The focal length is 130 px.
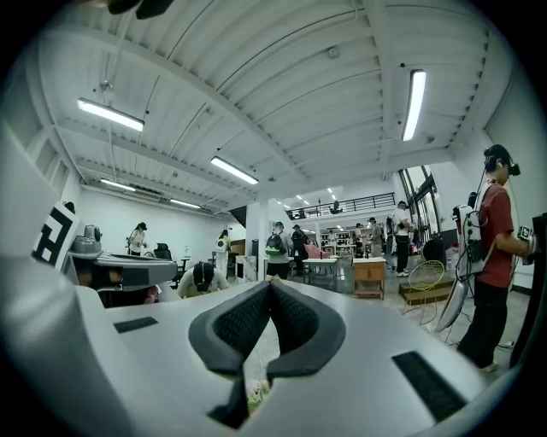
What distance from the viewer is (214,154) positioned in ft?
7.554

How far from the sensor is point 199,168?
2763 millimetres

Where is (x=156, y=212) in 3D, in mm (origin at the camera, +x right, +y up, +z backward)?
(-4417, 139, -3999)

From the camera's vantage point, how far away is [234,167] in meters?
2.337

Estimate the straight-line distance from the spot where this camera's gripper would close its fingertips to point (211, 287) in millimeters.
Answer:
1383

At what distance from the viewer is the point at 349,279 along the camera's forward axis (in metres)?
2.371

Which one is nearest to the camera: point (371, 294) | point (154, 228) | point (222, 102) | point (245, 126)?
point (222, 102)

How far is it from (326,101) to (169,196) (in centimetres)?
545.9

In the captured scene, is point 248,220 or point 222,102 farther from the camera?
point 248,220

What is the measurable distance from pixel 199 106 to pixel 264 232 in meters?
3.345

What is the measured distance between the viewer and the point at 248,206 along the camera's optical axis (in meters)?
4.731

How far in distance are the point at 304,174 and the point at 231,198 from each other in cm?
286.0

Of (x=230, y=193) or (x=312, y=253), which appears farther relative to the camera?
(x=230, y=193)

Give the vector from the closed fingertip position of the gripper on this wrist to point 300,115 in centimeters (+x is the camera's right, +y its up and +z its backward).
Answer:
(41.6, 148.0, -143.6)

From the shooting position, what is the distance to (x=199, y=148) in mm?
2120

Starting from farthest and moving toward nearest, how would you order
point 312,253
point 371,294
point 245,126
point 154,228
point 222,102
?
point 154,228
point 312,253
point 371,294
point 245,126
point 222,102

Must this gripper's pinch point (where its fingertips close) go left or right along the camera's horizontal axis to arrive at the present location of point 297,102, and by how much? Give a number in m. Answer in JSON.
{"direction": "right", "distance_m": 0.337}

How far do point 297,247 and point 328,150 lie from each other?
2508mm

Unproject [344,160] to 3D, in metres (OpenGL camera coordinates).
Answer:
(1.606, 1.224, -2.480)

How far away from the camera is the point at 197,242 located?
5.031 meters

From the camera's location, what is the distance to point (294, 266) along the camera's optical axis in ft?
11.570

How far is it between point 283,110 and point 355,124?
1.147 meters

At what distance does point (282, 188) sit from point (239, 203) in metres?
1.846

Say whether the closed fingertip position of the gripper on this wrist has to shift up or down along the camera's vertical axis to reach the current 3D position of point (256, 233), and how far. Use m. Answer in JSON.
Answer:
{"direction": "down", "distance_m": 0.540}

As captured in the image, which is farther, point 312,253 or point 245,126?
point 312,253

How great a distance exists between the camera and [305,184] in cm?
339.2

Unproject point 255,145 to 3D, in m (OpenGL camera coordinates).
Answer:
(-0.299, 1.276, -2.161)
